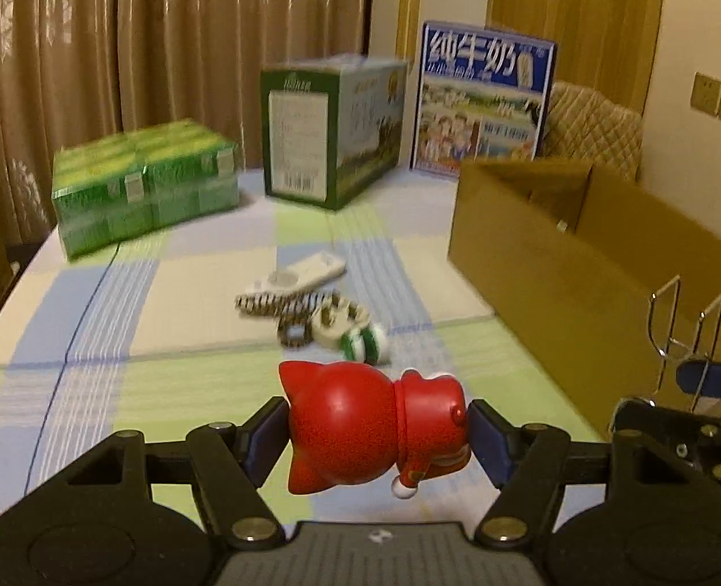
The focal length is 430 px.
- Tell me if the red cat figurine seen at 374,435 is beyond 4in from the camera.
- Yes.
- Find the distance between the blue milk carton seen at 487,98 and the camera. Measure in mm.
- 636mm.
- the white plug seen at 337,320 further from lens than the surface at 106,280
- No.
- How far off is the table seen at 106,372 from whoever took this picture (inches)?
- 13.1in.
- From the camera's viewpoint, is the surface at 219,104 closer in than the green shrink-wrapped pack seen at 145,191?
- No.
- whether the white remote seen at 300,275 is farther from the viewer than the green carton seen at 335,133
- No.
